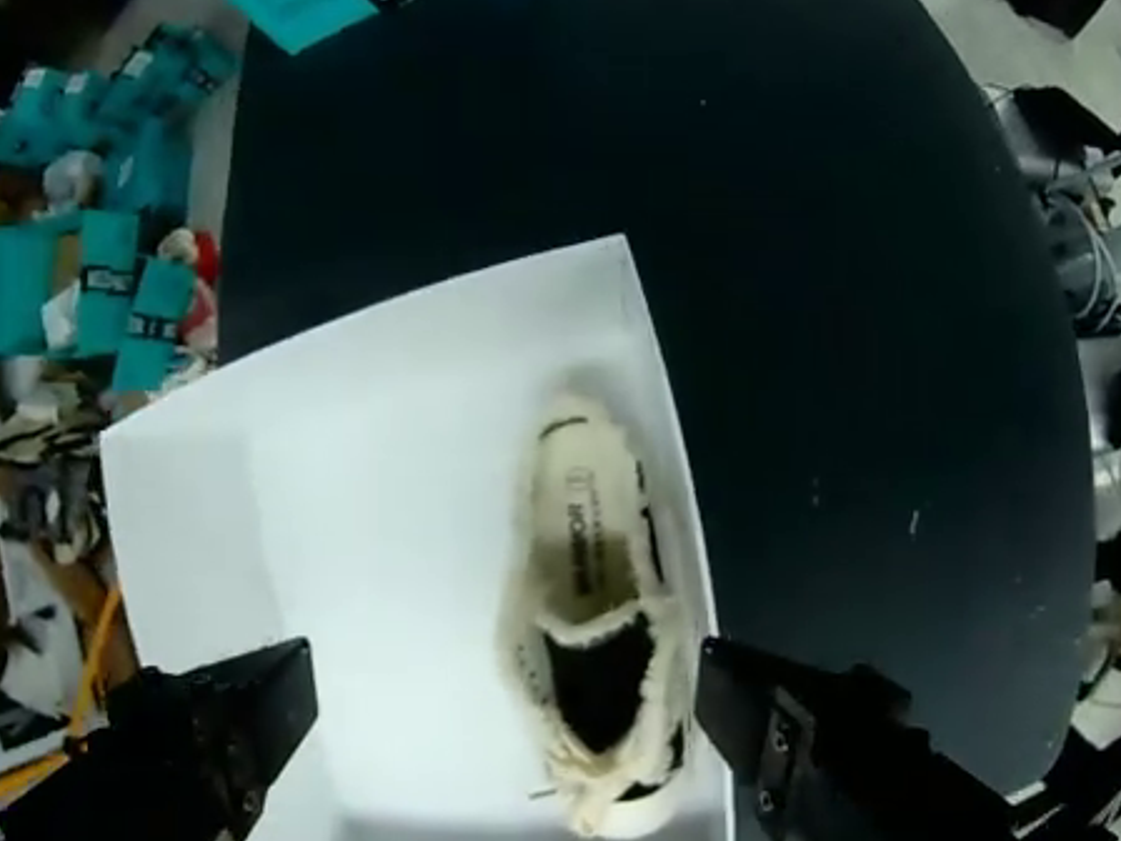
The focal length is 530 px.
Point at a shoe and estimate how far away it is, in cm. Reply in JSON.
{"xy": [591, 624], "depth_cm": 22.6}
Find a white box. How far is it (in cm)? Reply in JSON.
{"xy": [319, 489], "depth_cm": 35.7}
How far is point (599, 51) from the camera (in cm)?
30.5
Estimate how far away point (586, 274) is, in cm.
19.4
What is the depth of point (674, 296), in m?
0.299
